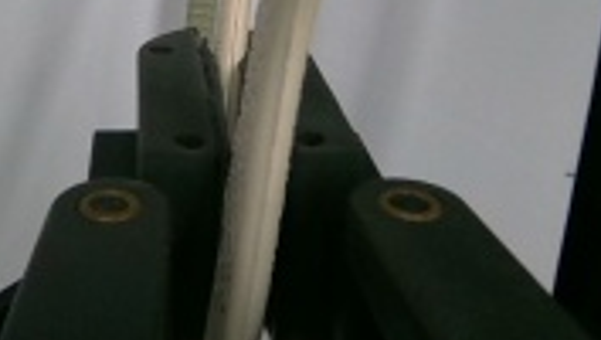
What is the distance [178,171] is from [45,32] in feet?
0.26

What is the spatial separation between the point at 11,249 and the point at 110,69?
0.04m

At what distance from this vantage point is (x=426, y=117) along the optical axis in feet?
0.58

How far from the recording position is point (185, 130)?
8.9 centimetres

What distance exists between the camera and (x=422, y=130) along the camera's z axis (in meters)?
0.17

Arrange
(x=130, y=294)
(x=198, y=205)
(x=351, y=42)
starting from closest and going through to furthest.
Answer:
(x=130, y=294), (x=198, y=205), (x=351, y=42)

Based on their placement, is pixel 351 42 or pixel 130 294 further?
pixel 351 42

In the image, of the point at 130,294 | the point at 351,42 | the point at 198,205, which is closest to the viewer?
the point at 130,294

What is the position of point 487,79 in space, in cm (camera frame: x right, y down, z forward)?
(4.3, -2.2, 18.3)

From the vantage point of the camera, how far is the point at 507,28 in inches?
7.36

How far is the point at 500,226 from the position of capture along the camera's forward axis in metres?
0.18

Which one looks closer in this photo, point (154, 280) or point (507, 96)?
point (154, 280)

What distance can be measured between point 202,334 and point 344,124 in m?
0.03

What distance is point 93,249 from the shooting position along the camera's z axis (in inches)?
2.71

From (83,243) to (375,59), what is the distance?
0.12 metres

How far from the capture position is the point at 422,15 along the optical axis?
179 mm

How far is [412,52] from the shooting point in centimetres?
17.7

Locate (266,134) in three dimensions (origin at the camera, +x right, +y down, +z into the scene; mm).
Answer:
(-4, -4, 77)

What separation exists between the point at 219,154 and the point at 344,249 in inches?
0.72

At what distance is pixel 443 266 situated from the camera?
7.2 centimetres

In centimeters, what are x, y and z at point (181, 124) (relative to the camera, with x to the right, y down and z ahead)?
(-1.5, -0.6, 9.1)
